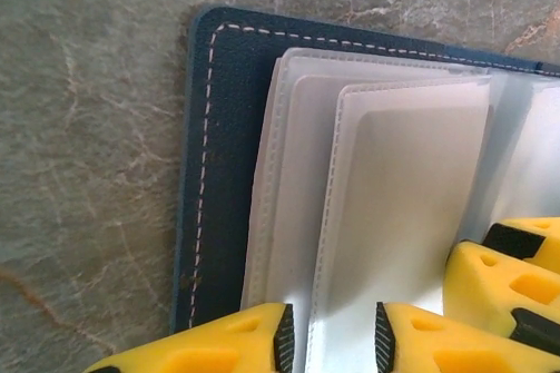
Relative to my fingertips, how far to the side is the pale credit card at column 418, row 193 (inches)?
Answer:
Right by 0.8 inches
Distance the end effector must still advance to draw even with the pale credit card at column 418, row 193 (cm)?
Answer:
2.5 centimetres
